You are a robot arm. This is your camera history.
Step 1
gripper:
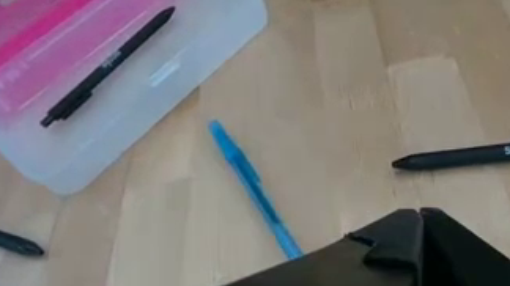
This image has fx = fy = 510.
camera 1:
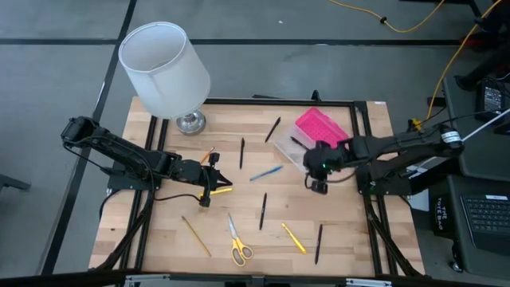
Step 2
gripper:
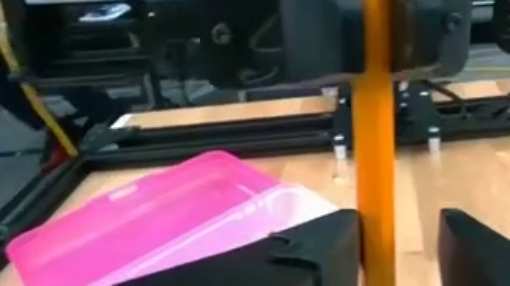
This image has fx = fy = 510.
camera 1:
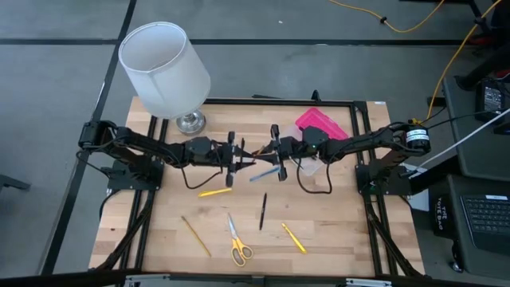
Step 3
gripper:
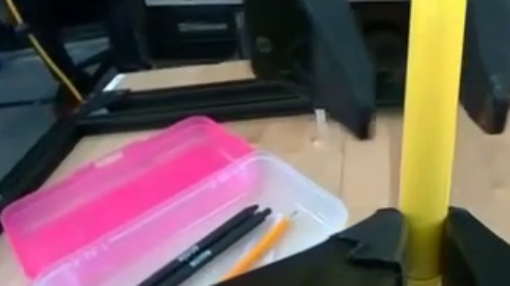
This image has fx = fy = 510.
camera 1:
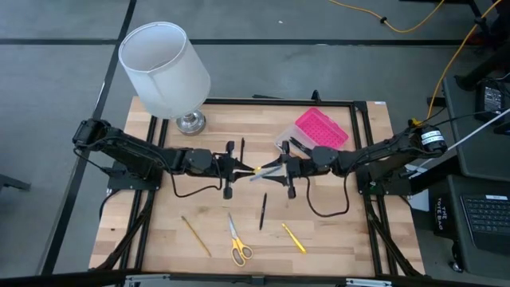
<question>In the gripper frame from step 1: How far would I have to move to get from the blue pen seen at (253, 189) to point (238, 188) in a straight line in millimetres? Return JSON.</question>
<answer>{"result_mm": 15}</answer>
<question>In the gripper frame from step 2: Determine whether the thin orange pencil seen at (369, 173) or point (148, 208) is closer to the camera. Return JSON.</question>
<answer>{"result": "thin orange pencil seen at (369, 173)"}</answer>
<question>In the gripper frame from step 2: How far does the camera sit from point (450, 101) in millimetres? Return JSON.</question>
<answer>{"result_mm": 594}</answer>
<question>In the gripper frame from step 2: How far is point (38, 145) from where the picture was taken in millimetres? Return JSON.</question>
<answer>{"result_mm": 2841}</answer>
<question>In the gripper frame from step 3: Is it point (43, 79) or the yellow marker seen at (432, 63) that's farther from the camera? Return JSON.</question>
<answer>{"result": "point (43, 79)"}</answer>
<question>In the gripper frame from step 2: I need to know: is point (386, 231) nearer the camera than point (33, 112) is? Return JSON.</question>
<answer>{"result": true}</answer>
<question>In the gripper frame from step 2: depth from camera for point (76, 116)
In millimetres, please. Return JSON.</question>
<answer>{"result_mm": 2082}</answer>
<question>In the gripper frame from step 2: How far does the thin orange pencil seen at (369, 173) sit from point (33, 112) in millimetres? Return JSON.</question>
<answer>{"result_mm": 2066}</answer>
